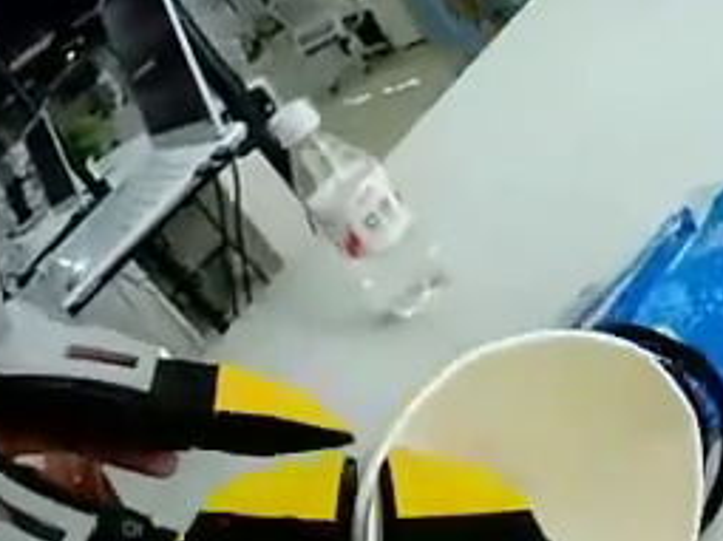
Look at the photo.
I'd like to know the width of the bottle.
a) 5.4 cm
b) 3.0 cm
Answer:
a)
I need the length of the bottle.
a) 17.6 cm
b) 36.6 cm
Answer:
a)
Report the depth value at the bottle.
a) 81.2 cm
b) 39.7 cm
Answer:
b)
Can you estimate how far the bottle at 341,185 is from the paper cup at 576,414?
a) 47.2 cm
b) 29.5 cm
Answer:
b)
